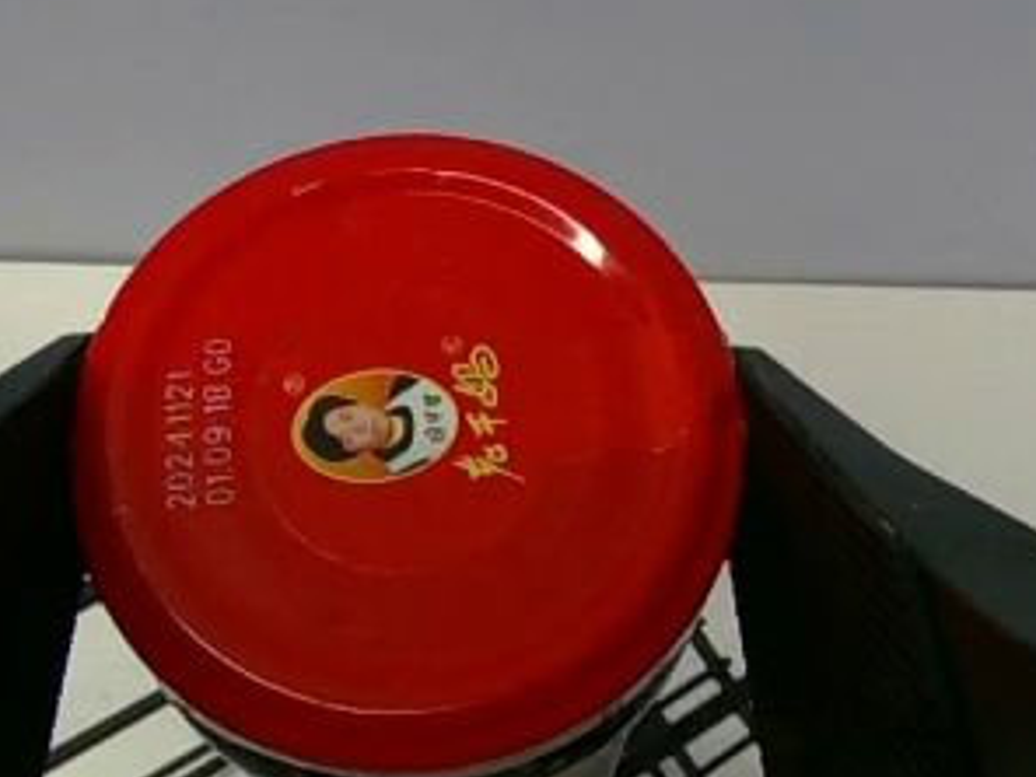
<question>Looking at the red lid at (411, 414), how wide is it? Report lengths in millimeters. Just the number.</question>
<answer>59</answer>
<question>So how far away from us is the red lid at (411, 414) in this picture? Report lengths in millimeters. Just the number.</question>
<answer>122</answer>
